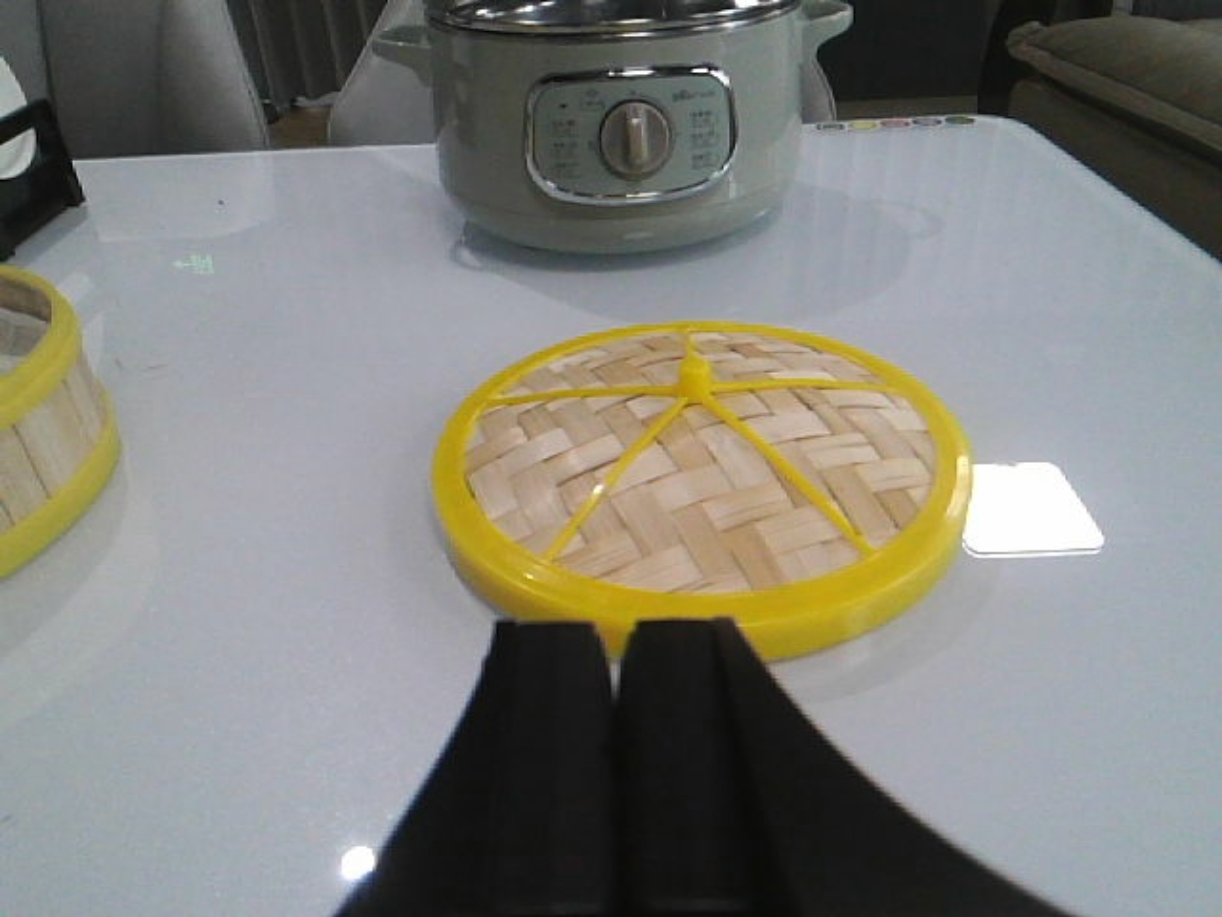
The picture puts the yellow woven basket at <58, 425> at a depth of 389 mm.
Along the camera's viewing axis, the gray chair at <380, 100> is 902 mm out.
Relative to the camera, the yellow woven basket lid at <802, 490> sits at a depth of 345 mm.
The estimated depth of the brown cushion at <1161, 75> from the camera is 1257 mm.
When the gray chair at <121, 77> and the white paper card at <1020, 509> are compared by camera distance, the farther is the gray chair.
